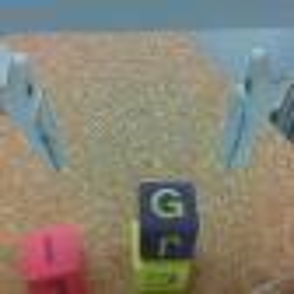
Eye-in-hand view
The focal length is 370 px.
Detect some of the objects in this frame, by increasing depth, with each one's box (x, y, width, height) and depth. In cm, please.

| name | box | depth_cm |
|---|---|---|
| dark blue letter cube | [140, 182, 60, 77] | 20.7 |
| red letter cube | [21, 224, 63, 70] | 23.1 |
| yellow-green letter cube | [133, 220, 56, 70] | 23.5 |

